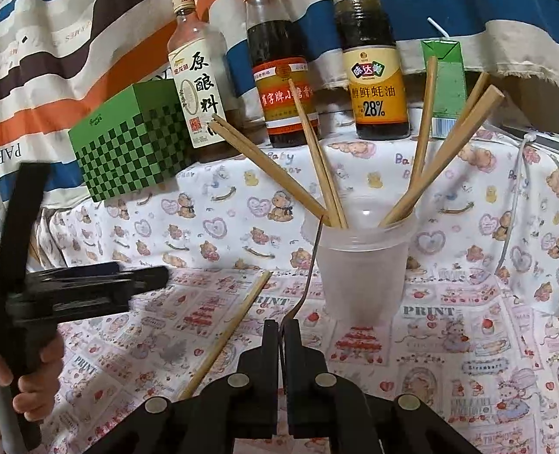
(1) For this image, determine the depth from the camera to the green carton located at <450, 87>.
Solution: Approximately 195 mm
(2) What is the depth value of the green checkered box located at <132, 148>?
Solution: Approximately 289 mm
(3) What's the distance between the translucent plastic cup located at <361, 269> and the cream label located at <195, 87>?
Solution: Approximately 277 mm
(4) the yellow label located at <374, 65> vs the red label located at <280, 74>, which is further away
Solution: The red label
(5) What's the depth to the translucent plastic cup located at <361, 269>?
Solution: Approximately 192 mm
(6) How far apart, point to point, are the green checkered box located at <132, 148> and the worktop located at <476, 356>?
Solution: Approximately 424 mm
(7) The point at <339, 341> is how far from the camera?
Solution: Approximately 216 mm
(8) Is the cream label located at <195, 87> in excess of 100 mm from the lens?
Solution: Yes
